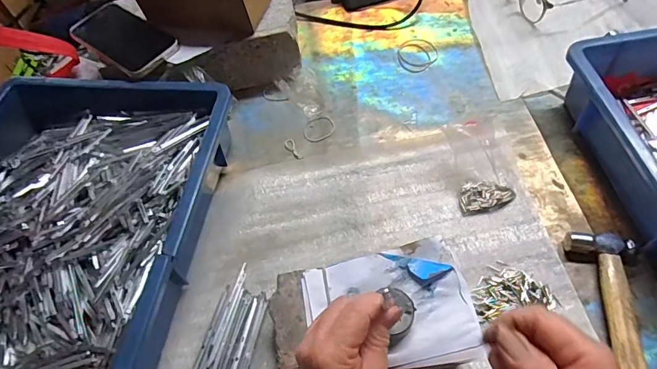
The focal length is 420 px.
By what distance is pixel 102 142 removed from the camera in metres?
0.486

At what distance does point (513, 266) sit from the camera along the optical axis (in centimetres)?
40.7

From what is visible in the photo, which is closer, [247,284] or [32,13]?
[247,284]

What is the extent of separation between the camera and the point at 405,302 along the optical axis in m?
0.340

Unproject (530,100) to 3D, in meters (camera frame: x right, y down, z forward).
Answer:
(0.243, -0.101, 0.510)

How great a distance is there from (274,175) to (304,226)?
2.55 inches

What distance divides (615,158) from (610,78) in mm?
123

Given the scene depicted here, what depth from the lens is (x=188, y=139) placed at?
0.476 meters

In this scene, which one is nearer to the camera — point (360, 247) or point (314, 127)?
point (360, 247)

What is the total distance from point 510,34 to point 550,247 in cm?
30.8

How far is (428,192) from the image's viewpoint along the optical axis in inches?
18.00

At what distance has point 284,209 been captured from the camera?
449 mm

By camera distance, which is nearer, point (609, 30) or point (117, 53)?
point (117, 53)

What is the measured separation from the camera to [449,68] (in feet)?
1.817

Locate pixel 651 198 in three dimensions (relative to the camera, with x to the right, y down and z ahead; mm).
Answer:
(281, 12, 368)

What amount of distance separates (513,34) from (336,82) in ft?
0.814

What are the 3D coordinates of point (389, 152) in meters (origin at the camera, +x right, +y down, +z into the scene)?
(0.070, -0.037, 0.482)

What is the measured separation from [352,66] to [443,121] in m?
0.148

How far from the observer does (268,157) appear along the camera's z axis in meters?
0.507

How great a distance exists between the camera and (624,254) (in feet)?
1.292

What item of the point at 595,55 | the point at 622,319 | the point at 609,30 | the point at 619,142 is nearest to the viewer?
the point at 622,319

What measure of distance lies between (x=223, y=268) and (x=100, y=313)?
11.6 centimetres

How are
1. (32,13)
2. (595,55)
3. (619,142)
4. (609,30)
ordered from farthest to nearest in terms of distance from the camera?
(32,13) > (609,30) > (595,55) > (619,142)
